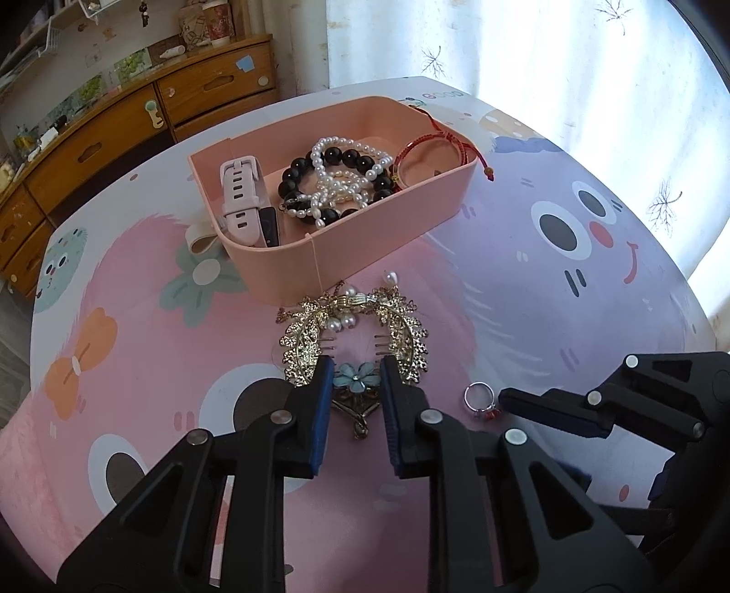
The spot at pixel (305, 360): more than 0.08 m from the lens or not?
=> yes
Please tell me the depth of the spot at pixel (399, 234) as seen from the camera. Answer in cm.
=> 16.3
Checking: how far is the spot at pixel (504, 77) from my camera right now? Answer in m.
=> 0.284
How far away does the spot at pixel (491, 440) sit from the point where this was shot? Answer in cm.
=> 6.8
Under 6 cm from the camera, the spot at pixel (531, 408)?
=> no
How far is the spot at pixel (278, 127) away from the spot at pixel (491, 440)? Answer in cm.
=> 23.2
